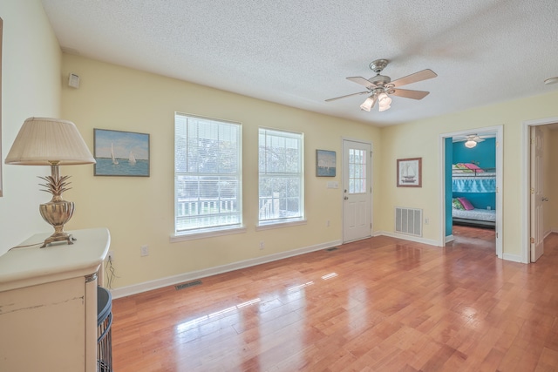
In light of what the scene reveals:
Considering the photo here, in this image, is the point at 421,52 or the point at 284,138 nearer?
the point at 421,52

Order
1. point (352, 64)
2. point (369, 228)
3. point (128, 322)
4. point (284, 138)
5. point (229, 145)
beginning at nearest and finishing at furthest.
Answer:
point (128, 322)
point (352, 64)
point (229, 145)
point (284, 138)
point (369, 228)

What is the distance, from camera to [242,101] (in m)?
3.37

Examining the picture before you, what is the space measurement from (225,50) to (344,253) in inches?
134

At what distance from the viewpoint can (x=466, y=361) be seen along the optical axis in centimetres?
161

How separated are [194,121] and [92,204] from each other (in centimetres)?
143

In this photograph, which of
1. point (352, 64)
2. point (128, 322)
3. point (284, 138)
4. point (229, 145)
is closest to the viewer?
point (128, 322)

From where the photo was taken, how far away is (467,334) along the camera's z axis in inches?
74.4

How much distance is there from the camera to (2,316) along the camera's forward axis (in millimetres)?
798

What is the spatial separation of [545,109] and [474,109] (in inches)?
32.3

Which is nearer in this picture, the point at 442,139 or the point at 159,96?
the point at 159,96

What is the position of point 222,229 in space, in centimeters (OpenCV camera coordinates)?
(-75, 58, 317)

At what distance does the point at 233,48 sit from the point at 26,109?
1573 millimetres

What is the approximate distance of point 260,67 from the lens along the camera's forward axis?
2.58 metres

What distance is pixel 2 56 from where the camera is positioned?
3.62 ft

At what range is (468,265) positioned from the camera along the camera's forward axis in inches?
135

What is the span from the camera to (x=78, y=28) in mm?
1948

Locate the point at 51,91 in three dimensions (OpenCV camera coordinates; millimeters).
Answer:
(-1857, -767, 1935)

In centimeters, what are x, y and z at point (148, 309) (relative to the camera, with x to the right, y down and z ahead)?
(-125, 119, 228)

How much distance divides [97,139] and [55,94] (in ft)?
1.58

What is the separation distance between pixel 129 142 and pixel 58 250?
180cm

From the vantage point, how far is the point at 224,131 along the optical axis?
3.22 metres

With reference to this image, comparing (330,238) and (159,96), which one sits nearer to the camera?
(159,96)
